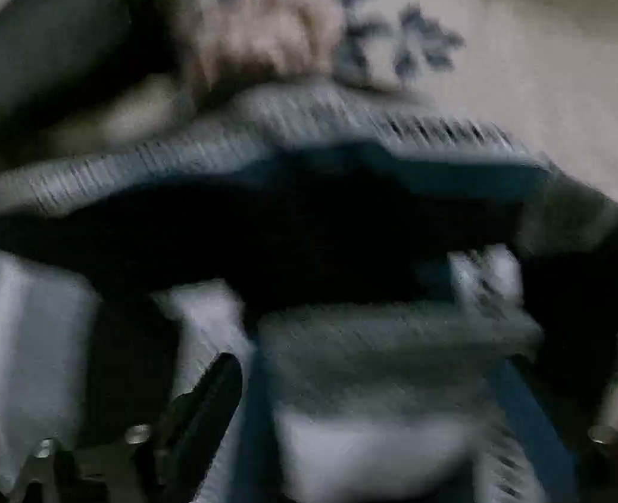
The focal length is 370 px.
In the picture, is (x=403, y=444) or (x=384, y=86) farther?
(x=384, y=86)

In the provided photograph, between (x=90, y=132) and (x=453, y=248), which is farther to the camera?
(x=90, y=132)

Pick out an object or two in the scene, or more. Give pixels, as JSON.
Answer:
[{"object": "grey-and-white folded sock", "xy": [373, 391]}]

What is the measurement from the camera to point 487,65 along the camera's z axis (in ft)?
0.524

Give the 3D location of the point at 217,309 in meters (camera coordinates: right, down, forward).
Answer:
(-0.037, 0.023, 0.144)

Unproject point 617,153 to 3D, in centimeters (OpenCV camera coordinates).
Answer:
(16.7, -5.6, 14.3)

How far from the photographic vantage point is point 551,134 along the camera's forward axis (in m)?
0.150

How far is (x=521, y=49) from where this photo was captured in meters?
0.159

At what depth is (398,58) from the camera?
0.166m

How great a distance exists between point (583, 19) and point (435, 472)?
11.18 inches

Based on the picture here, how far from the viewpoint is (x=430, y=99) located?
0.521 ft

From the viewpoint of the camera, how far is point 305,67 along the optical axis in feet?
0.559

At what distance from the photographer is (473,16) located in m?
0.166

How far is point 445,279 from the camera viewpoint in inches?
5.06

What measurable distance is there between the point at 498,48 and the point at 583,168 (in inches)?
3.23

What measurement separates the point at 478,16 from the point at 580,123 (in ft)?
0.283

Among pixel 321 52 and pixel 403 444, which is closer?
pixel 403 444

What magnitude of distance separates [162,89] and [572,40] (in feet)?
0.819
